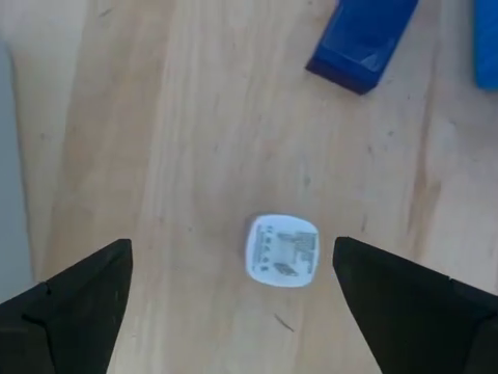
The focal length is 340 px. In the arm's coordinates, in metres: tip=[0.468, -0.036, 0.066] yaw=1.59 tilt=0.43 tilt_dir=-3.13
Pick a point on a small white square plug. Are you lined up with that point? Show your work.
Small white square plug: pixel (283, 249)
Where the gripper would land: (220, 237)
Error right in the picture ~ 0.025 m
Error up in the picture ~ -0.002 m
Picture right, in the arm's axes = (cos(yaw), sin(yaw)) = (cos(1.59), sin(1.59)) = (-0.019, 1.000)
Picture up, in the arm's axes = (-sin(yaw), cos(yaw)) = (-1.000, -0.019)
Move = error right * picture right + error up * picture up = 0.025 * (-0.019, 1.000) + (-0.002) * (-1.000, -0.019) = (0.002, 0.025) m
Goal = tip + move = (0.468, -0.036) + (0.002, 0.025) = (0.470, -0.011) m
Length of the move = sqrt(0.002**2 + 0.025**2) = 0.025 m
Lined up (within 0.02 m)? 0.025 >= 0.02, so no
